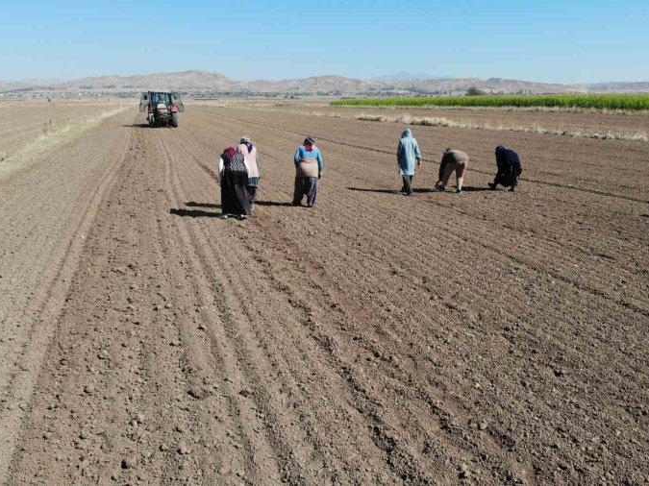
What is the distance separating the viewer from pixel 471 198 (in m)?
14.9

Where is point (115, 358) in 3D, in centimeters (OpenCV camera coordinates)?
(-195, 108, 600)

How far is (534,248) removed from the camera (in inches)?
399

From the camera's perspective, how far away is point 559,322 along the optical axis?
272 inches

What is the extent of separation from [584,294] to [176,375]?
5045mm

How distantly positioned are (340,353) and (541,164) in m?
16.7

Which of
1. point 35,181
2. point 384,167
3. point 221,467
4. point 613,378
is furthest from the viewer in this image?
point 384,167

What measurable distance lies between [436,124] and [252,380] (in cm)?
3954

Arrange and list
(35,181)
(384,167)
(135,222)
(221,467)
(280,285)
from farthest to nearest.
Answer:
(384,167), (35,181), (135,222), (280,285), (221,467)

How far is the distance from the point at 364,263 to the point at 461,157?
6813 mm

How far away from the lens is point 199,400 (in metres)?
5.22

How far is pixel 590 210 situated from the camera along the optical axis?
13.2 m

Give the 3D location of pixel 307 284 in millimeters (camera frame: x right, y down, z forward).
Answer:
(-223, 542, 8286)

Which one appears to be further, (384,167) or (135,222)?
(384,167)

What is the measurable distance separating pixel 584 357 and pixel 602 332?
748mm

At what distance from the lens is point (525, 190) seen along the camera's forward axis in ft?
52.2

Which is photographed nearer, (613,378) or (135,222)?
(613,378)

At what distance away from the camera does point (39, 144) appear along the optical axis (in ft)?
97.4

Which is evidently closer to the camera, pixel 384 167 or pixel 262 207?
pixel 262 207

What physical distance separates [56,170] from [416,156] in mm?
11849

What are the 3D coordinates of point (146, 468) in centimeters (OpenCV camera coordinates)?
(-120, 152, 434)

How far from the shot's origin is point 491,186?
52.3 ft

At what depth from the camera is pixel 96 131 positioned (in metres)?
40.0
